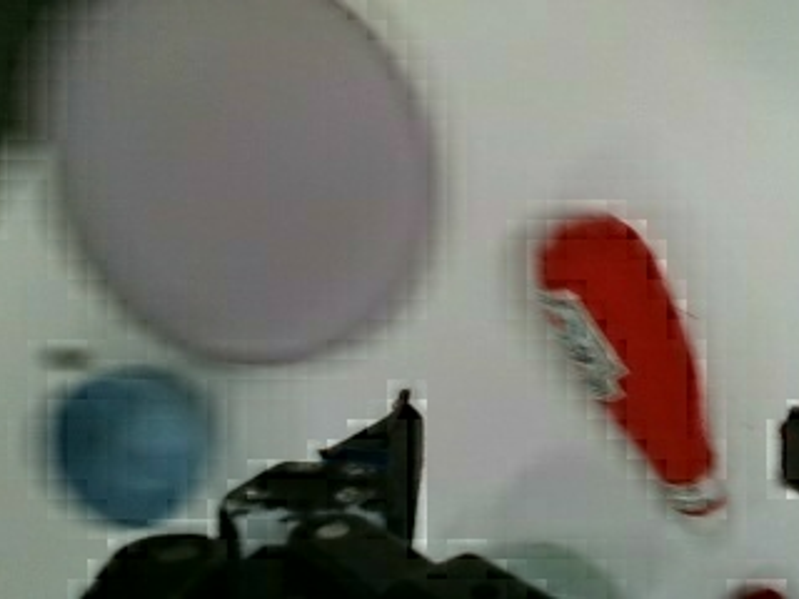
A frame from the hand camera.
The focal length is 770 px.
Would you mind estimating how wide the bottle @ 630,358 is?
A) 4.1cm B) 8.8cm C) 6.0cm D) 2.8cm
C
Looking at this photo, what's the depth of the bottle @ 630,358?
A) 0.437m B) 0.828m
A
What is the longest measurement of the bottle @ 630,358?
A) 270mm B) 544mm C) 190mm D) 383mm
C
